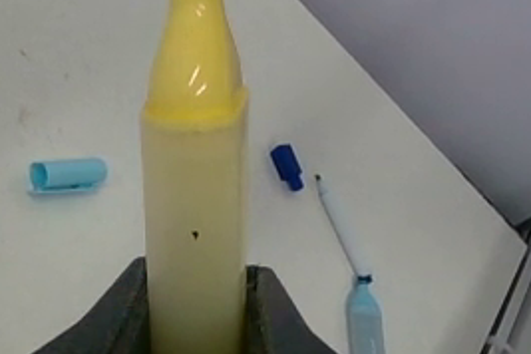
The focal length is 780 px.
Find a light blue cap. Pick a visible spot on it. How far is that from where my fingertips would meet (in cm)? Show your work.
Where the fingertips would meet: pixel (207, 280), depth ≈ 14.9 cm
Light blue cap: pixel (84, 174), depth ≈ 44.5 cm
Forward = object depth - fingertip depth = 44.5 - 14.9 = 29.6 cm
Right of the fingertips ≈ -8.2 cm
Down from the fingertips ≈ -2.6 cm
Total distance = √(forward² + right² + down²) = √(29.6² + (-8.2)² + (-2.6)²) = 30.8 cm
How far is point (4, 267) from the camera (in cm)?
41.3
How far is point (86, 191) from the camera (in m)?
0.46
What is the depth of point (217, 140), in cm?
10.5
